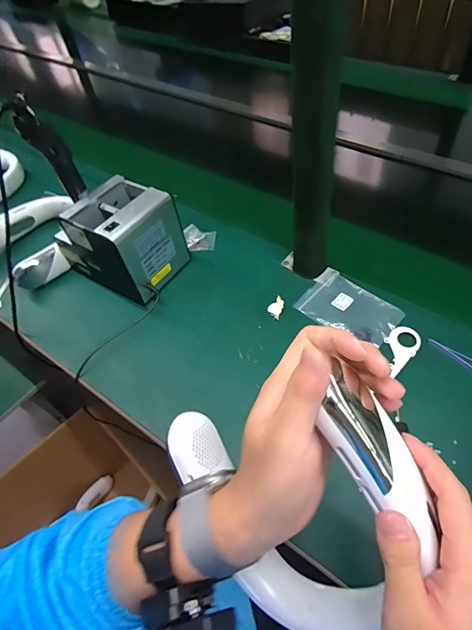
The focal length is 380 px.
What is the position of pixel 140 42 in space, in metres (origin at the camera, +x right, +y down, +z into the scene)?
(-0.485, -1.412, 1.978)

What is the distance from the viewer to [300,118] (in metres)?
0.453

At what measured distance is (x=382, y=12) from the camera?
1.142 metres

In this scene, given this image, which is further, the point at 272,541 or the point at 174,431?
the point at 174,431

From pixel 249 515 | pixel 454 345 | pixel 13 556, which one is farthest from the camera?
pixel 454 345

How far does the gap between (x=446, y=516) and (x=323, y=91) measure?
1.408ft

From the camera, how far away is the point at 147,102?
2181 mm

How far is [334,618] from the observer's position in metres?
0.303

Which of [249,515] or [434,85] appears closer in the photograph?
[249,515]

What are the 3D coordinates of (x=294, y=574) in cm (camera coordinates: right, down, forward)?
(5.4, 23.1, 34.3)

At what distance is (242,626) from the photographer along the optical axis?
495mm

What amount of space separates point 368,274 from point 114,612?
0.753 metres

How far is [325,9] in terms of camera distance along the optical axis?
0.356m

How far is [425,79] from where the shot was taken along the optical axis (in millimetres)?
1110

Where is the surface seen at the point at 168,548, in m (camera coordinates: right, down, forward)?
(-0.042, 0.149, 0.253)

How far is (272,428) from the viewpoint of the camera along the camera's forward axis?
21.6cm

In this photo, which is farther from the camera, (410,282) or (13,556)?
(410,282)

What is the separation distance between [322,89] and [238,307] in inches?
13.98

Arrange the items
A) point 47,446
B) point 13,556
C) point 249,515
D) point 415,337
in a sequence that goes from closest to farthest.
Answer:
point 249,515 < point 13,556 < point 415,337 < point 47,446

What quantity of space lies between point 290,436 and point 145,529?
5.24 inches

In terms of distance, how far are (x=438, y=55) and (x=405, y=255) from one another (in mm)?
767

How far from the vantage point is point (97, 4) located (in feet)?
6.279

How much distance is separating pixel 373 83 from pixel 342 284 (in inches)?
34.82
